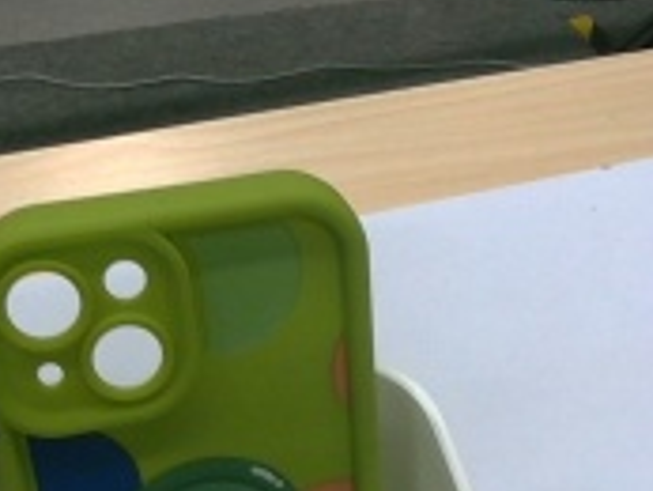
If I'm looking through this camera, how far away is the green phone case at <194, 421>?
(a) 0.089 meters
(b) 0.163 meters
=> (b) 0.163 meters
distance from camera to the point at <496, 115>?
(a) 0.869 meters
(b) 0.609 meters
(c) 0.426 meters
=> (c) 0.426 meters
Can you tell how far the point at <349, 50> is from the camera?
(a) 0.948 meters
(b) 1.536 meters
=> (b) 1.536 meters
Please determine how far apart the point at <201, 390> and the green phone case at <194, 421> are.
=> 0.007 meters
